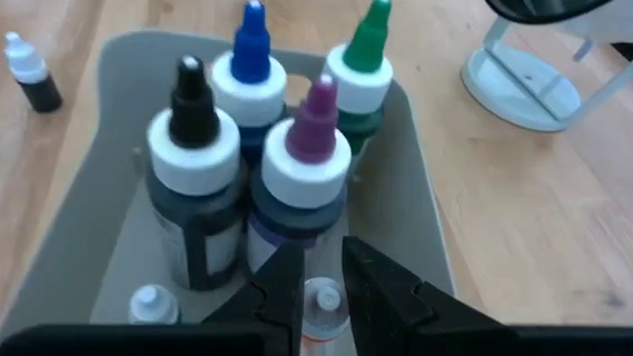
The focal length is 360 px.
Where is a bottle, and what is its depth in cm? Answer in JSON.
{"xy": [27, 65], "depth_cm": 20.4}
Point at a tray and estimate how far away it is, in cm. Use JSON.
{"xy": [99, 258], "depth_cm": 16.9}
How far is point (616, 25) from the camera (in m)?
0.208
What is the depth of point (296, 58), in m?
0.170
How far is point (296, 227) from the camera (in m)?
0.117
